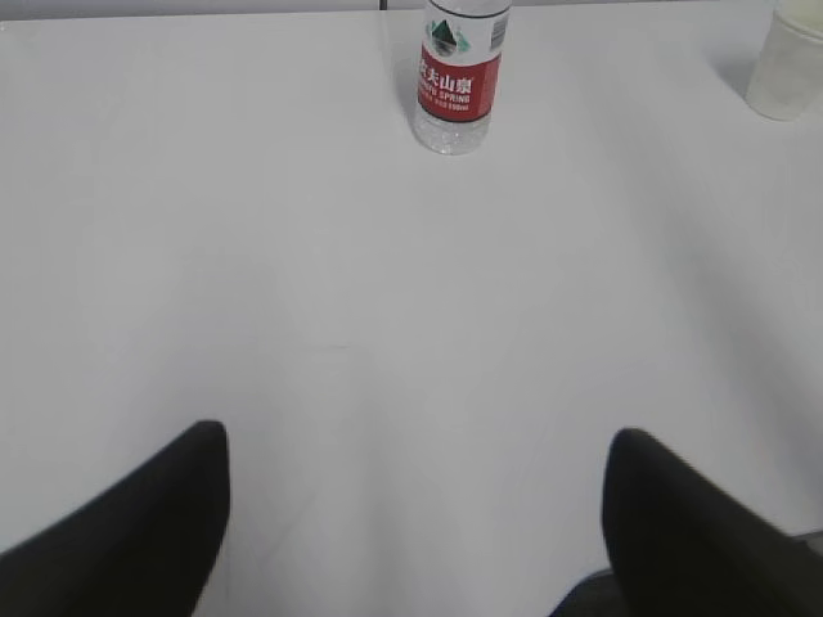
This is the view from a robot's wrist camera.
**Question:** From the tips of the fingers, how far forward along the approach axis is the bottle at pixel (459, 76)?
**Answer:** 15.3 in.

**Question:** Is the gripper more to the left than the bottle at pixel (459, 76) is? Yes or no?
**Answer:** Yes.

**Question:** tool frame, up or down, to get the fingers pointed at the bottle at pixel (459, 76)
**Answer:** Up.

